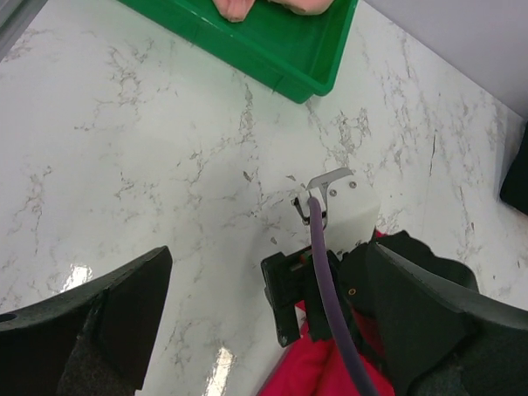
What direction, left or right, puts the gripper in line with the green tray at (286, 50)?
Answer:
Right.
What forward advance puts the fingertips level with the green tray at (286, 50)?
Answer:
Approx. 42.8 cm.
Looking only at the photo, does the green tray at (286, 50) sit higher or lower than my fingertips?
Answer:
Higher.
